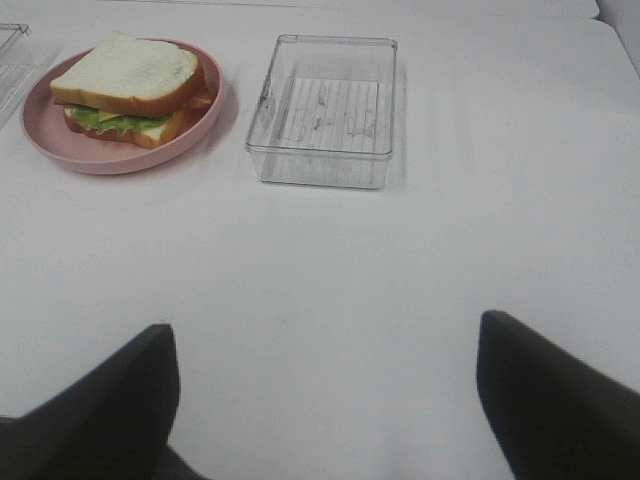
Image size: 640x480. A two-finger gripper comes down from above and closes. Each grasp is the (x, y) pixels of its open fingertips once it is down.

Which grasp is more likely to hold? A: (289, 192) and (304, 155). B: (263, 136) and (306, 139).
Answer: A

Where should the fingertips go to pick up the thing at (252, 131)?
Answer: [[242, 110], [292, 110]]

